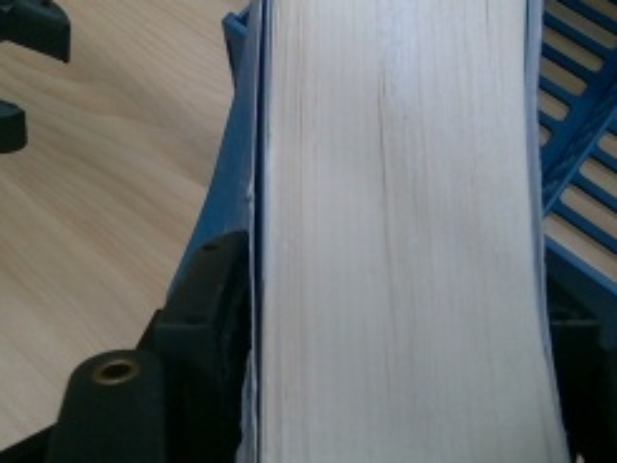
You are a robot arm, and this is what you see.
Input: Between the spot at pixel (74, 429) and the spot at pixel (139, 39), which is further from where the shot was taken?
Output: spot at pixel (139, 39)
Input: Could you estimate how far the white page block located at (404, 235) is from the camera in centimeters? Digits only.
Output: 7.5
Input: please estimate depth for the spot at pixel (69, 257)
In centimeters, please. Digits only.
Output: 30.9
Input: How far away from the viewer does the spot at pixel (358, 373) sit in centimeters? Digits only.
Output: 7.0
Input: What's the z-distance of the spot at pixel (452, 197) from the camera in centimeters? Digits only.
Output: 7.7
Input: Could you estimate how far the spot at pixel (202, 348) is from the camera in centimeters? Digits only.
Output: 7.0
